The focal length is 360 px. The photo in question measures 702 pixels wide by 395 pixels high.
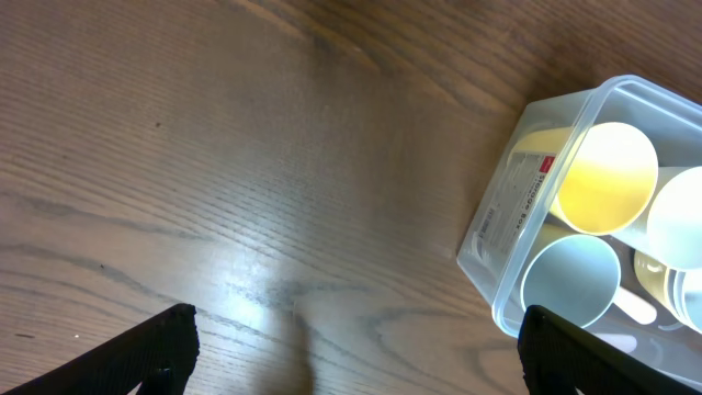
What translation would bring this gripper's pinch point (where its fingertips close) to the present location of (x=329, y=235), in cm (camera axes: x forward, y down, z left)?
(22.0, -0.1, 2.0)

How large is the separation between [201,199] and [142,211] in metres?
0.049

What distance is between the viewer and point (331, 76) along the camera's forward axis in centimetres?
28.8

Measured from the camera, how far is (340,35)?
0.925ft

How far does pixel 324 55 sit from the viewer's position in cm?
28.4

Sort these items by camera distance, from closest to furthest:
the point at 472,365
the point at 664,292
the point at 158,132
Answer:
1. the point at 158,132
2. the point at 664,292
3. the point at 472,365

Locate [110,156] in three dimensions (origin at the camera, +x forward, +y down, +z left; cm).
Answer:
(28.0, -3.4, 19.3)

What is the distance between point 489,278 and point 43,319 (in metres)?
0.369

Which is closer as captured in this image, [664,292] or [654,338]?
[664,292]

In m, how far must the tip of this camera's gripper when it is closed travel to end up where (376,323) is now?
0.259

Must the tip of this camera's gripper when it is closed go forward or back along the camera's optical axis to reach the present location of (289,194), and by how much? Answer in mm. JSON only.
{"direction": "forward", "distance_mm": 208}

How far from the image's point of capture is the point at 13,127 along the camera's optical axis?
268mm

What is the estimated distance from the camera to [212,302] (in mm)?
316

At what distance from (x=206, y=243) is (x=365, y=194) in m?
0.142

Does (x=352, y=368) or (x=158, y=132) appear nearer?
(x=158, y=132)

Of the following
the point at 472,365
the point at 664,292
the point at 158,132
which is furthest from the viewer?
the point at 472,365

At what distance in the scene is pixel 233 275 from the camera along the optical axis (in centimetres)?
31.3

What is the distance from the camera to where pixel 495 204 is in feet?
0.963

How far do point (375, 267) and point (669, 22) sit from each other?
338 millimetres

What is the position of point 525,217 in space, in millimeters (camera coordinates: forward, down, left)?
(235, 13, -114)

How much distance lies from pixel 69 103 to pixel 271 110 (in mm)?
152

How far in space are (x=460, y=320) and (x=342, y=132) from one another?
0.216m

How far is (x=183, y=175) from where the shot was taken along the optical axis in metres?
0.290

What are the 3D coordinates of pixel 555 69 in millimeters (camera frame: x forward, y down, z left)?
(308, -112, -176)

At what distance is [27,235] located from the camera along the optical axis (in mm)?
285

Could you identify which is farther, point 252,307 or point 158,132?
point 252,307

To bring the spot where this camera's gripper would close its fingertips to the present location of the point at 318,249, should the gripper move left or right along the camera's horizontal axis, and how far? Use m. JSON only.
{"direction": "left", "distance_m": 0.030}
